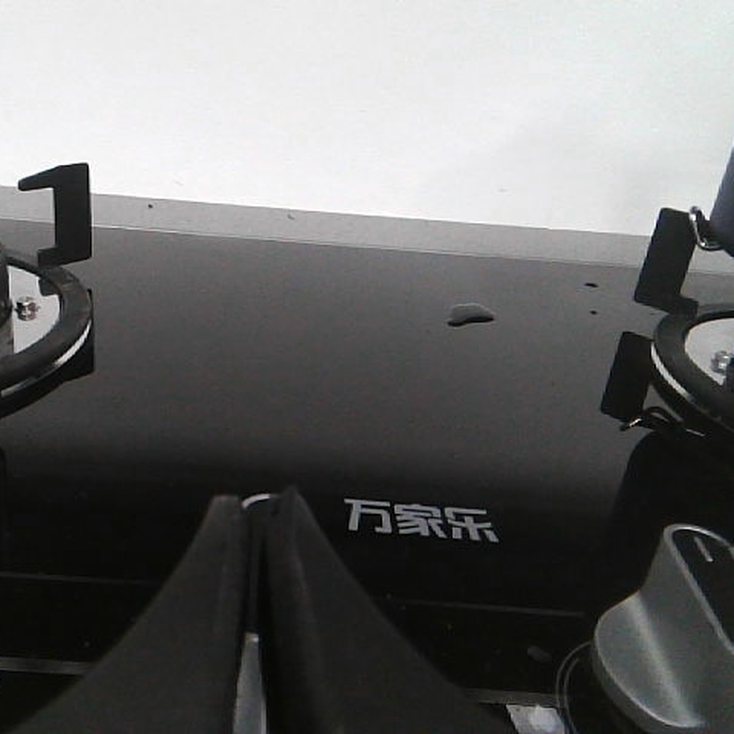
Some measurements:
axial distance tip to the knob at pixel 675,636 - 4 centimeters
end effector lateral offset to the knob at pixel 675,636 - 10 centimeters to the right
